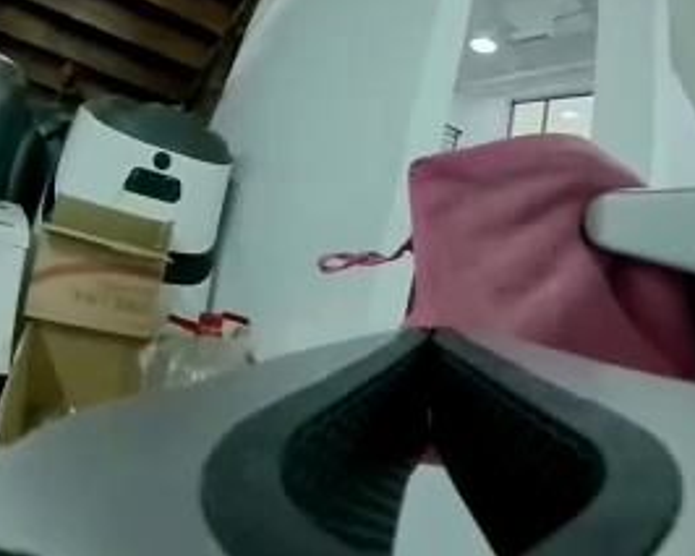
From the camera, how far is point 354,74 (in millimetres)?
943

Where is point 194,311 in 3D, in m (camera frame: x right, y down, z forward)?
(-0.486, 0.122, 1.314)

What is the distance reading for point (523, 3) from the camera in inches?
196.88

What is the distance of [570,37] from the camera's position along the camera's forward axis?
17.532 feet

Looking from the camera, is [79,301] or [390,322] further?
[79,301]

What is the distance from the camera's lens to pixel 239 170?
1573mm

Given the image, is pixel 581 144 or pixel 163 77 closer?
pixel 581 144

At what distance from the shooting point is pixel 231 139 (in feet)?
5.819

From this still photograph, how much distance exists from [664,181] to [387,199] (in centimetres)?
109.1

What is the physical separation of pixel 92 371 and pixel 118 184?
1.643ft

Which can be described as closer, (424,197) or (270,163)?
(424,197)

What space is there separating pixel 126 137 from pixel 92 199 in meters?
0.200

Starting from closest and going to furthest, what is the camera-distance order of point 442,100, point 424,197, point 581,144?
point 581,144
point 424,197
point 442,100

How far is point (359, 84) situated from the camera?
90.9cm

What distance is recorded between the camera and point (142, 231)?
1.062 meters

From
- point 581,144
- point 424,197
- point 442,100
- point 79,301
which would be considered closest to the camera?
point 581,144

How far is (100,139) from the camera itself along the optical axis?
1.038 metres

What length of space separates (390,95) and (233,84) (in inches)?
61.05

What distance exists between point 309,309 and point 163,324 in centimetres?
39.7

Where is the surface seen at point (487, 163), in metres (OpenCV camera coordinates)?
(0.061, -0.049, 0.161)

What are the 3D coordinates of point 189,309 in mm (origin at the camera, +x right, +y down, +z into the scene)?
(-494, 113, 1288)

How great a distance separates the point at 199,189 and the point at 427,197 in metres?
1.176

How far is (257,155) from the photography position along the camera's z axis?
4.676 feet
